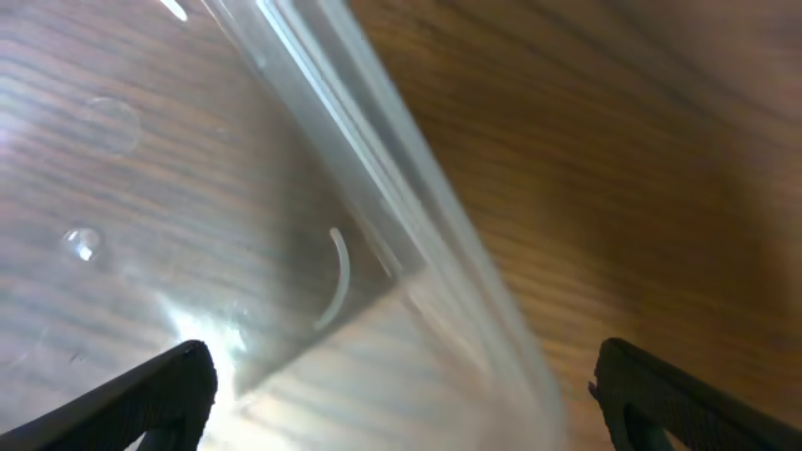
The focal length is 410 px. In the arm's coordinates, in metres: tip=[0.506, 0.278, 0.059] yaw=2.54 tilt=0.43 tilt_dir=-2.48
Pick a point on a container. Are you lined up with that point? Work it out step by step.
Container: at (232, 214)
Going straight down, the gripper lands at: (375, 309)
Error right in the picture ~ -0.053 m
Error up in the picture ~ 0.037 m
Picture right, in the arm's axes = (cos(yaw), sin(yaw)) = (cos(2.54), sin(2.54)) = (-0.824, 0.566)
Picture up, in the arm's axes = (-sin(yaw), cos(yaw)) = (-0.566, -0.824)
Move = error right * picture right + error up * picture up = -0.053 * (-0.824, 0.566) + 0.037 * (-0.566, -0.824) = (0.023, -0.060) m
Goal = tip + move = (0.506, 0.278) + (0.023, -0.060) = (0.529, 0.218) m
Distance to move = sqrt(0.023**2 + (-0.060)**2) = 0.064 m
Lined up (within 0.02 m)? 0.064 >= 0.02, so no
